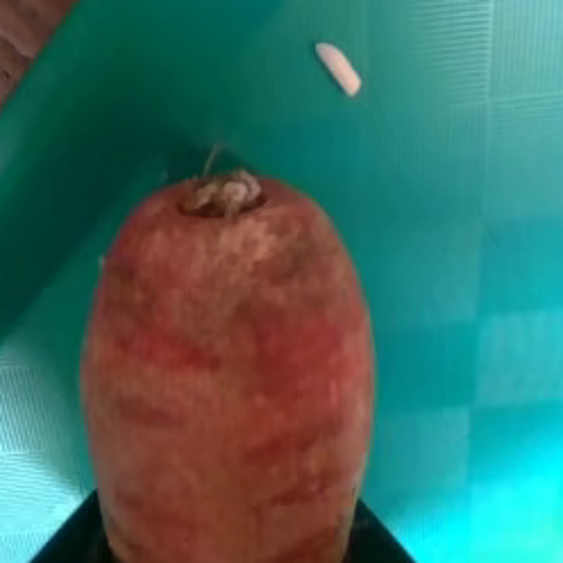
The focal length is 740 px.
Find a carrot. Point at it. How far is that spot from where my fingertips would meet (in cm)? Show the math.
Where the fingertips would meet: pixel (220, 523), depth ≈ 9.5 cm
Carrot: pixel (228, 348), depth ≈ 6.1 cm
Forward = object depth - fingertip depth = 6.1 - 9.5 = -3.4 cm
Right of the fingertips ≈ 0.1 cm
Down from the fingertips ≈ -2.7 cm
Distance = sqrt(forward^2 + right^2 + down^2) = sqrt((-3.4)^2 + 0.1^2 + (-2.7)^2) = 4.3 cm
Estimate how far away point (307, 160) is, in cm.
7.8
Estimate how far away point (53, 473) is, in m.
0.09
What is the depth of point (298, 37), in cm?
7.2
